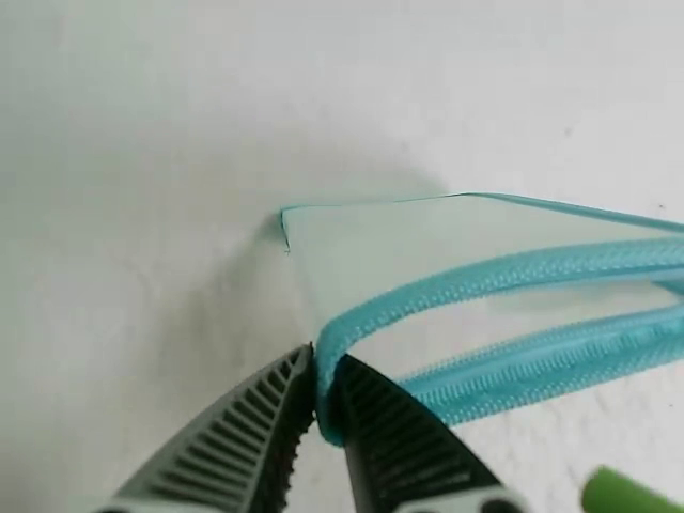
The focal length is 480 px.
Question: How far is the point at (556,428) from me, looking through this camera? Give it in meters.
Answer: 0.317 meters.

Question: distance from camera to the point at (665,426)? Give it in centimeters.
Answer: The depth is 32.9 centimeters.

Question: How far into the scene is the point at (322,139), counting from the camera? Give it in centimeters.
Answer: Its depth is about 32.3 centimeters.

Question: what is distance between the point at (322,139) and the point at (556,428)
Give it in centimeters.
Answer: That's roughly 24.5 centimeters.

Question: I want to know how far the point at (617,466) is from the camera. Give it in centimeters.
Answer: The depth is 31.9 centimeters.

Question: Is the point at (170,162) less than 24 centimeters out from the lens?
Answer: no

